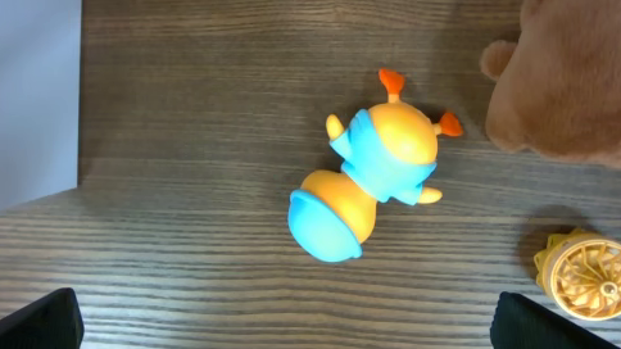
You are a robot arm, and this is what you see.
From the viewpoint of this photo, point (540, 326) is 0.081 m away.
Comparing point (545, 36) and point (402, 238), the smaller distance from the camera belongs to point (545, 36).
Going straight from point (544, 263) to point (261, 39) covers 0.225 m.
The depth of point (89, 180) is 0.288 m.
